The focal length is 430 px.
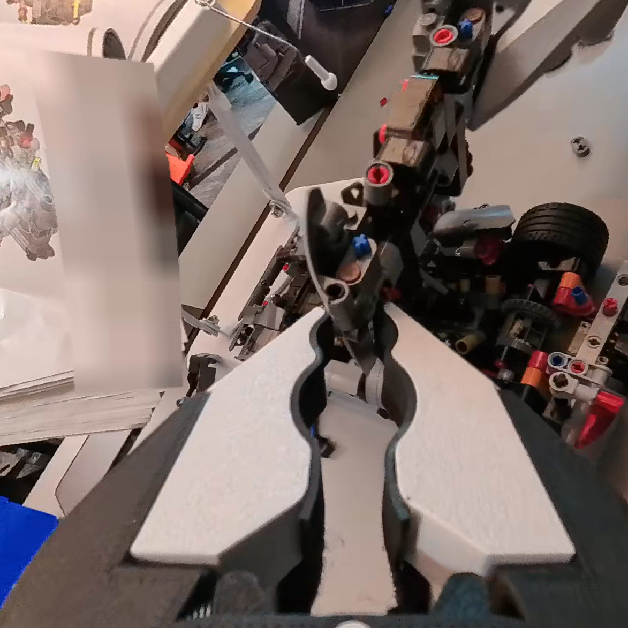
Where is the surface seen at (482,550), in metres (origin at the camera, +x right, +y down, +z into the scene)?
(0.025, 0.035, 0.058)

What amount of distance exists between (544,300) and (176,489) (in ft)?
0.596

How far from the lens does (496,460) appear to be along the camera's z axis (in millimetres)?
73

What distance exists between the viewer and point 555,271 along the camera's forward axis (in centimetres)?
19.3

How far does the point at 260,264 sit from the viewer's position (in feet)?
1.481

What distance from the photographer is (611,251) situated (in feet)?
0.697

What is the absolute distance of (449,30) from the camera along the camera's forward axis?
130 millimetres

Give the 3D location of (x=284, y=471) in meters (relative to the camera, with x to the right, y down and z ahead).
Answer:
(-0.005, 0.028, 0.074)

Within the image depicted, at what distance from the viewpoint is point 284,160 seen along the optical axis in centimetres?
56.5

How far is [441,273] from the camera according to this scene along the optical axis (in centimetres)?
21.0

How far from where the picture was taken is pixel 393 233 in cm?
12.7

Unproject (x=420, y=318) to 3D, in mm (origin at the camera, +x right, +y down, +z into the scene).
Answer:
(53, 3, 204)

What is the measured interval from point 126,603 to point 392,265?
0.100 m

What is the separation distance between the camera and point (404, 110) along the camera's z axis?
0.416 feet

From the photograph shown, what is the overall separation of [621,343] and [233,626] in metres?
0.180

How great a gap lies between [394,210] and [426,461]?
7.6 cm
